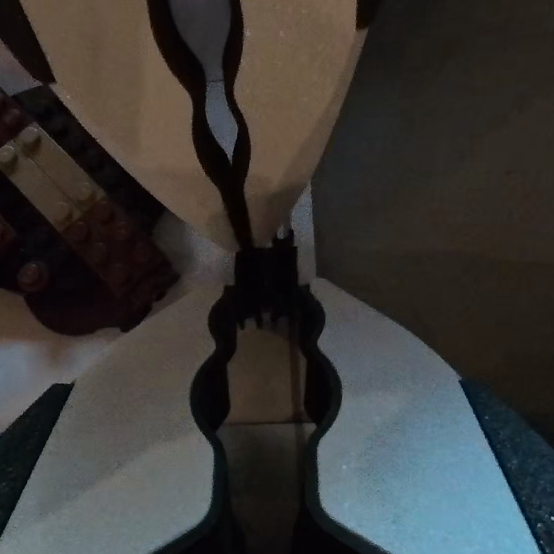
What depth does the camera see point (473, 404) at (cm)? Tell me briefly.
Roughly 8.9 cm.
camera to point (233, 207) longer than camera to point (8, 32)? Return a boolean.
true
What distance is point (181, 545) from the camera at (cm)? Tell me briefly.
Close to 6.6 cm.
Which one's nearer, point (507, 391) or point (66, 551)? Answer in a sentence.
I'd say point (66, 551).
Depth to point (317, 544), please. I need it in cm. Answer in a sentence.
That's 7.1 cm.
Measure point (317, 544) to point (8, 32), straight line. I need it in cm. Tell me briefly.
Around 9.7 cm.
